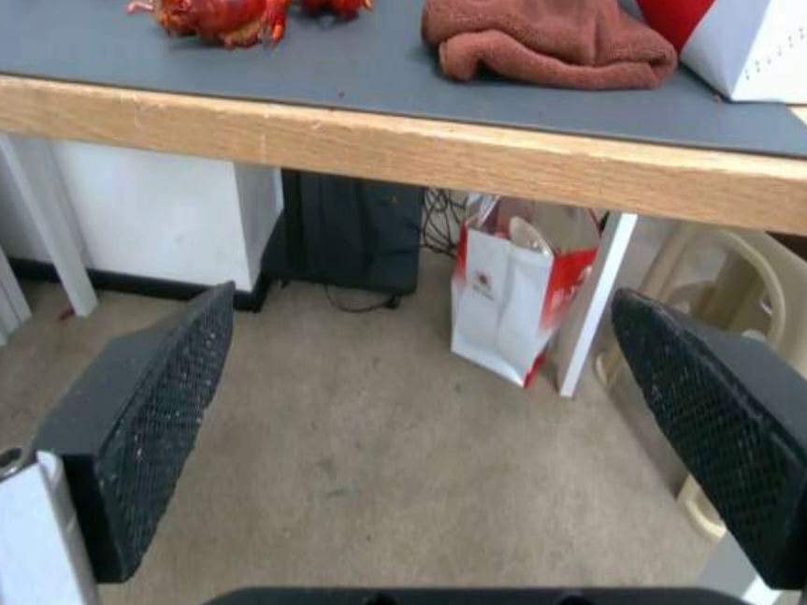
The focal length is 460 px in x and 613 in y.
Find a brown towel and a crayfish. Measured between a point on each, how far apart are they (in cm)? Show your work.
Brown towel: pixel (545, 21), depth ≈ 25.7 cm
Crayfish: pixel (233, 10), depth ≈ 26.1 cm
Difference across the image ≈ 17.8 cm
Depth difference = 26.1 - 25.7 = 0.4 cm
Total distance = sqrt(difference across the image^2 + depth difference^2) = sqrt(17.8^2 + 0.4^2) = 17.8 cm
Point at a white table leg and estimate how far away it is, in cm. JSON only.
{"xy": [583, 321], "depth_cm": 106.0}
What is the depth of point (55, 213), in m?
1.127
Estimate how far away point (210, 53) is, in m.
0.264
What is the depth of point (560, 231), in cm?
105.8
